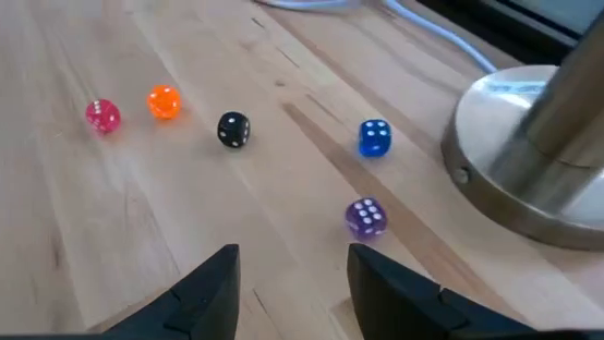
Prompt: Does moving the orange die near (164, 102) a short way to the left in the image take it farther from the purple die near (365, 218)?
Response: yes

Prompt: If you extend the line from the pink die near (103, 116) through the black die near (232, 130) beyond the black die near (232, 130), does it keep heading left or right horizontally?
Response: right

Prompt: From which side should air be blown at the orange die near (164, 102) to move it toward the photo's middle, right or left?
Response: left

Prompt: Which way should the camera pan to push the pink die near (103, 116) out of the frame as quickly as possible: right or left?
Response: right

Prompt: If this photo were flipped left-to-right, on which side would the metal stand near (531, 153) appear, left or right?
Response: left

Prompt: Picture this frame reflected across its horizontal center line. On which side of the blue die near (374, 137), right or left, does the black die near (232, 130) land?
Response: left

